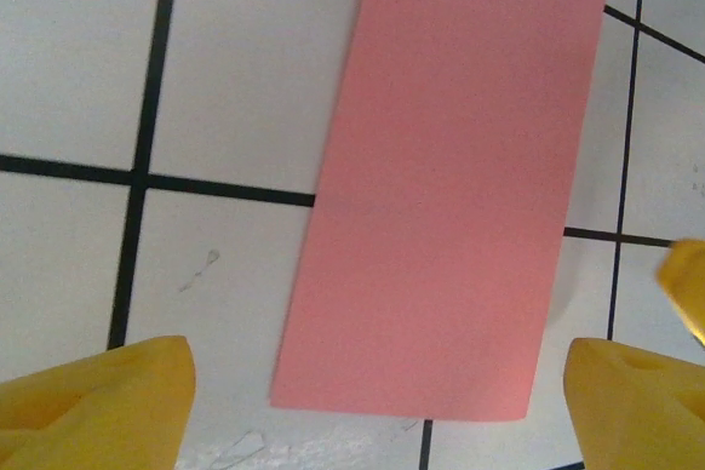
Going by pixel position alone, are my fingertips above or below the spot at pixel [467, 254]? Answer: below
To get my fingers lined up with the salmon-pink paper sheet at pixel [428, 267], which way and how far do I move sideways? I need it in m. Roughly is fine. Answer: 0.02 m right
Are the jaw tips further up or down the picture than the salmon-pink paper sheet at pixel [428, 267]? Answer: down
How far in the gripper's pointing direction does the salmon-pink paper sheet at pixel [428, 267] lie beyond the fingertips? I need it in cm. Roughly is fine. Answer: 6 cm
